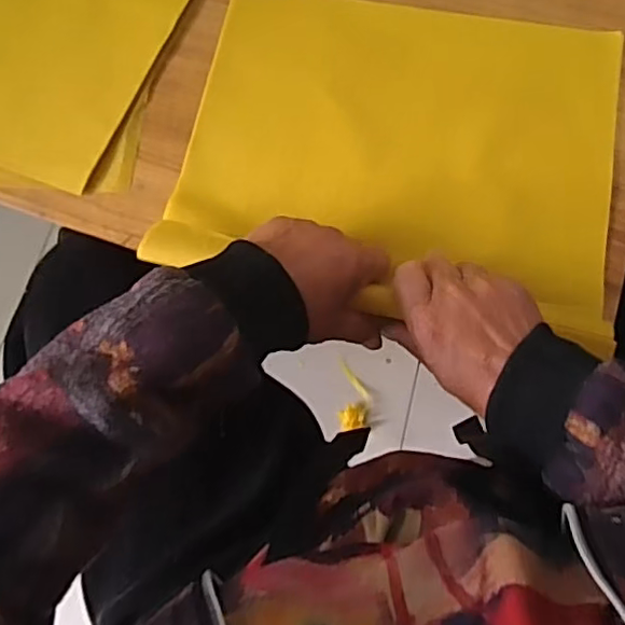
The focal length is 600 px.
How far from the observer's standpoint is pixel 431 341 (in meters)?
0.362

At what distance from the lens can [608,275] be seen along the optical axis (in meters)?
0.406

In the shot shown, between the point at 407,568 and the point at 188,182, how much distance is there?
0.971ft

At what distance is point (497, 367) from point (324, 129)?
0.726 ft

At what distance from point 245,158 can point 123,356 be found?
19.8cm

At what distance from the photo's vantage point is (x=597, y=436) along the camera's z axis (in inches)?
11.96

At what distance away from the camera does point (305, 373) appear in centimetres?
88.2

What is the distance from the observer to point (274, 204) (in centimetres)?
44.7

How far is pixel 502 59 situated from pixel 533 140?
0.069 metres

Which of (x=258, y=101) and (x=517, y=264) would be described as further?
(x=258, y=101)

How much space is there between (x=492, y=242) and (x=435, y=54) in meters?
0.155

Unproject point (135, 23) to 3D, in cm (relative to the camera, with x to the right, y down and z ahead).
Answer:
(-14.4, -24.1, 47.4)

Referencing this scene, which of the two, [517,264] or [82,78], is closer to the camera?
[517,264]

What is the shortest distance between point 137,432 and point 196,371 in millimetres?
36

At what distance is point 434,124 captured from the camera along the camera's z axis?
16.93 inches

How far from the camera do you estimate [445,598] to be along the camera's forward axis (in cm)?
28.8

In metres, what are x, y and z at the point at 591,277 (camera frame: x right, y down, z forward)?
(0.196, -0.027, 0.401)

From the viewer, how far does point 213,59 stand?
467mm

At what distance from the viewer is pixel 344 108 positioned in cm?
44.5

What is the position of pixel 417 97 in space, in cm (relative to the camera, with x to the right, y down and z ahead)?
(8.2, -16.9, 43.2)
